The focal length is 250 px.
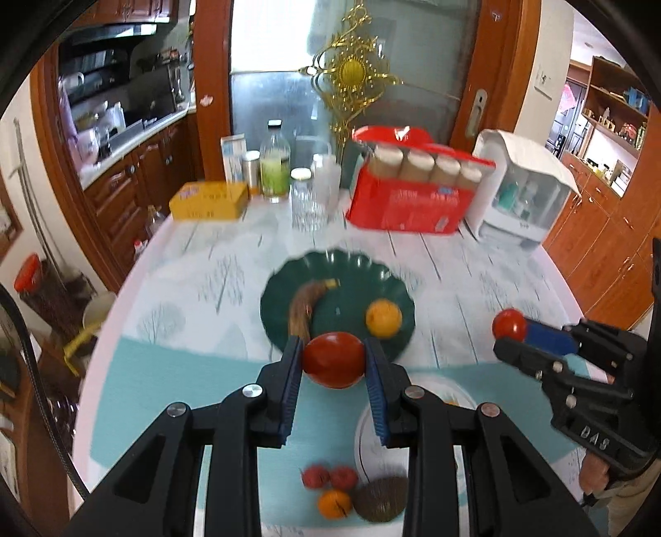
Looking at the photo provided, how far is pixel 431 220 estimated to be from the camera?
1.786 feet

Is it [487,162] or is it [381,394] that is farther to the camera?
[487,162]

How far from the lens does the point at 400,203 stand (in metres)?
0.496

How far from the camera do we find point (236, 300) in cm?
40.6

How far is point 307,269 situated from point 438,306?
0.248 metres

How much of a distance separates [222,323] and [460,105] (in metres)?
0.761

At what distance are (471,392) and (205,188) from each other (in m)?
0.707

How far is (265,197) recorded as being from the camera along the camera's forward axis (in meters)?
0.608

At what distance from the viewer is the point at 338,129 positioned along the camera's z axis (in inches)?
23.14

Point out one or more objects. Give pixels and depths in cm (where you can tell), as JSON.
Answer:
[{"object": "red tomato", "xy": [334, 359], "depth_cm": 11.2}, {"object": "white appliance", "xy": [521, 194], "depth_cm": 47.6}, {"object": "yellow-orange fruit", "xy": [383, 318], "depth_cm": 35.3}, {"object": "avocado", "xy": [380, 498]}, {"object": "yellow box", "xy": [209, 201], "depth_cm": 51.3}, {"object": "dark green plate", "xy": [355, 302], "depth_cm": 42.0}]

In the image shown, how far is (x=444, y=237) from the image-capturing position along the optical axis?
0.584 meters

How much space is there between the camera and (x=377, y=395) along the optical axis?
0.086 m

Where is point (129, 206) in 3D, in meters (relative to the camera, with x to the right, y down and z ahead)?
(-1.173, -0.431, 1.108)

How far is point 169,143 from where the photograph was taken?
4.530ft

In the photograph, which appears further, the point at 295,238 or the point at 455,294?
the point at 295,238

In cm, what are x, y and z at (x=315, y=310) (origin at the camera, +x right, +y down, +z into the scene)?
(-2.2, 4.9, 40.1)

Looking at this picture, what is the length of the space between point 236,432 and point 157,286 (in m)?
0.455

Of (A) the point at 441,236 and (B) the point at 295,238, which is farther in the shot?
(A) the point at 441,236
